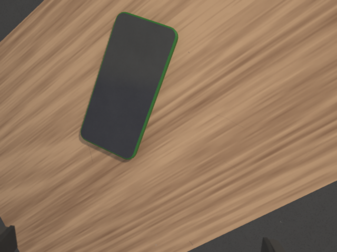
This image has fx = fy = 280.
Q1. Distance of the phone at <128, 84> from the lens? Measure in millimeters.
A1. 314 mm or so.

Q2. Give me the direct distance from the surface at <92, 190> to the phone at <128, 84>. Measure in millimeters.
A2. Estimated: 143 mm.

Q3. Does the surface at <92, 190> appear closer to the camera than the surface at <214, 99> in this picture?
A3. no

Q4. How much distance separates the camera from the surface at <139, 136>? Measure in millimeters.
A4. Somewhere near 316 mm.

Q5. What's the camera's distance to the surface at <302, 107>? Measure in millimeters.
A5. It's roughly 274 mm from the lens.

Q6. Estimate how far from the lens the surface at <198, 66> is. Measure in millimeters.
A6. It's 299 mm away.

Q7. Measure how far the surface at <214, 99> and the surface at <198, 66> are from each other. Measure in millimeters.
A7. It's about 40 mm.

